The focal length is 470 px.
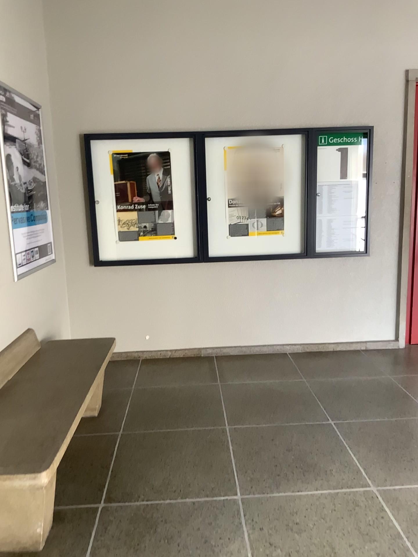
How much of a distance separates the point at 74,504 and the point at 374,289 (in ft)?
10.3

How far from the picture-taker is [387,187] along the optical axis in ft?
13.6

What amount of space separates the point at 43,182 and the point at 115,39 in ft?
4.44

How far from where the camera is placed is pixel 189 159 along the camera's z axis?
4012 millimetres

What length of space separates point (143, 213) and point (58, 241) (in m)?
0.76

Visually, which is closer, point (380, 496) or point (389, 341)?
point (380, 496)

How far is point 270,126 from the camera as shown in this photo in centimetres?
400

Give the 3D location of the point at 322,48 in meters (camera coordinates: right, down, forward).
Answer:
(0.95, -1.93, 3.91)

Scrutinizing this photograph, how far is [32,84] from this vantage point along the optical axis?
137 inches

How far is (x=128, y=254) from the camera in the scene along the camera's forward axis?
4.13m

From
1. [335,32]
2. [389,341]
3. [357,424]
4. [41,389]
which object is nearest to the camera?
[41,389]

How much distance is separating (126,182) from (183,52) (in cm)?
118

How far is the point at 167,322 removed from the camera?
4266 mm

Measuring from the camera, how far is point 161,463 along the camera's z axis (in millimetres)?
2588

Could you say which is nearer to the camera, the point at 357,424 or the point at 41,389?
the point at 41,389

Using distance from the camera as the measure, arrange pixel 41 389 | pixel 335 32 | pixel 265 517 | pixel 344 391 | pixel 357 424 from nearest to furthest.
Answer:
pixel 265 517
pixel 41 389
pixel 357 424
pixel 344 391
pixel 335 32

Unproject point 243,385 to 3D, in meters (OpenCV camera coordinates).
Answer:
(0.26, 0.84, 3.61)

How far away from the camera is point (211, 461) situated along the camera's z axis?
2.60 m

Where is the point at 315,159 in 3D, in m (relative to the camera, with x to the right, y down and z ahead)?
(0.92, -1.03, 4.06)

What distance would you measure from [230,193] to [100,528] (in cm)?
280

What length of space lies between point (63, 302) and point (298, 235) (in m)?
2.14

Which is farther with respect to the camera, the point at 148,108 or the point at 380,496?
the point at 148,108

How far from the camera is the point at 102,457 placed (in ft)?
8.69
